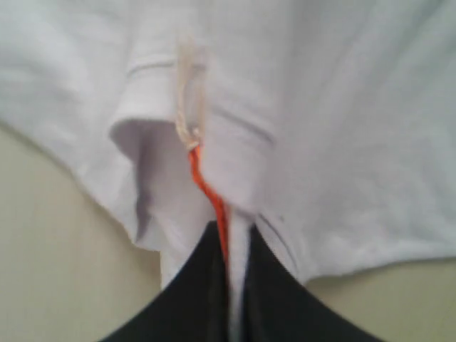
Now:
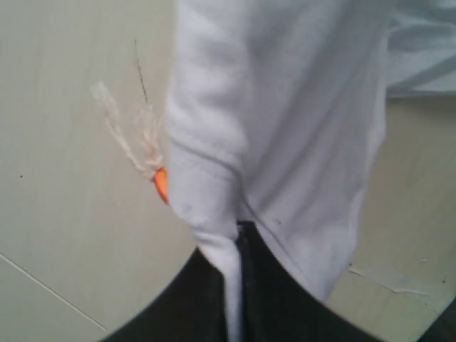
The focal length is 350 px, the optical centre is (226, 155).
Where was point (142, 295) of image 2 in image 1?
out of view
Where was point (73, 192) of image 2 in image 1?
out of view
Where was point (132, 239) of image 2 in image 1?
out of view
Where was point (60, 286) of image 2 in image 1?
out of view
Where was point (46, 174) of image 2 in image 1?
out of view
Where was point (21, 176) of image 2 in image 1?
out of view
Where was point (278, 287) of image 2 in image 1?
on the gripper
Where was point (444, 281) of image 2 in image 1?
out of view
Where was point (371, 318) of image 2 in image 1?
out of view
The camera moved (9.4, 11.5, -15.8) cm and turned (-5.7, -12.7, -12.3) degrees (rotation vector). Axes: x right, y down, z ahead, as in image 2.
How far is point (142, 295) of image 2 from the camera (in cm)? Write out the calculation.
In image 1: out of view, so can't triangulate
Depth ≈ 46.0 cm
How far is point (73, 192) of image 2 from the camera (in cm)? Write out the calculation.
In image 1: out of view, so can't triangulate
Depth ≈ 45.6 cm
